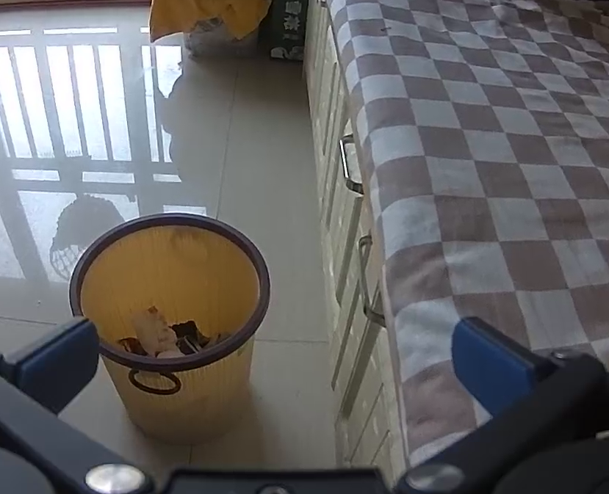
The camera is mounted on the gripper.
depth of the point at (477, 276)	298 mm
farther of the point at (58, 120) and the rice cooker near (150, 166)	No rice cooker in this image
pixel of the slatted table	Not in the image
